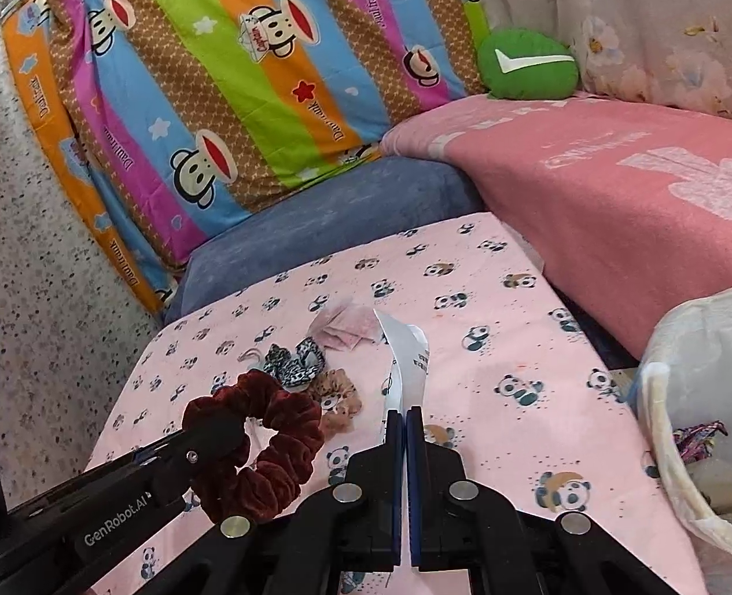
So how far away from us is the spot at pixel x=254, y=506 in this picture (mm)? 138
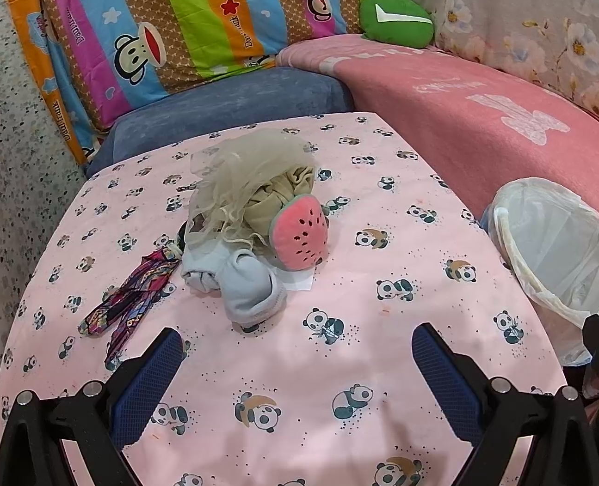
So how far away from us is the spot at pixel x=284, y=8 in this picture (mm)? 823
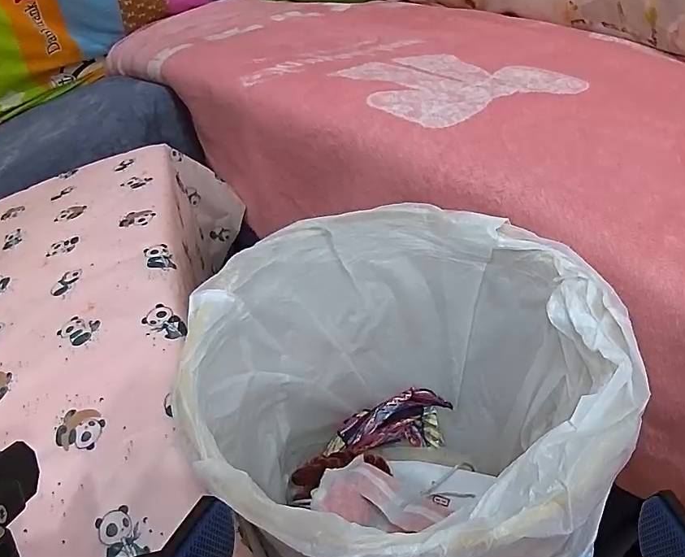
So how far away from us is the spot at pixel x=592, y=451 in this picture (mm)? 186
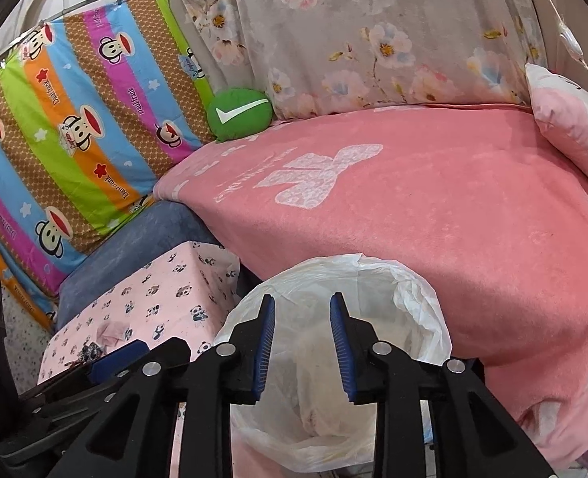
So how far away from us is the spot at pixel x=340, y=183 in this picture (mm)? 439
